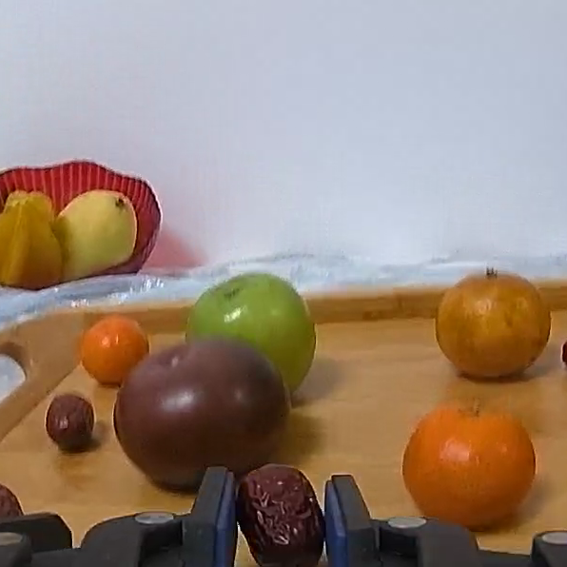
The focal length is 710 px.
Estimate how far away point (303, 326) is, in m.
0.313
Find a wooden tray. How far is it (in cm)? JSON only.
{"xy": [379, 381], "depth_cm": 33.7}
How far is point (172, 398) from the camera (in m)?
0.252
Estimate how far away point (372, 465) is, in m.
0.266
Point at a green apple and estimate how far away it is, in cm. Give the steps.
Location: (251, 307)
Opposite edges: (205, 293), (315, 349)
Span in the image = √((315 − 205)² + (349 − 293)²) = 123 px
Real span ≈ 5.6 cm
Distance = focal length × real span ÷ span in the image = 710 × 5.6 ÷ 123 = 32.3 cm
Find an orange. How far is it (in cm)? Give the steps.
Location: (114, 342)
Opposite edges: (89, 372), (136, 321)
Span in the image = √((136 − 89)² + (372 − 321)²) = 69 px
Real span ≈ 3.6 cm
Distance = focal length × real span ÷ span in the image = 710 × 3.6 ÷ 69 = 37.0 cm
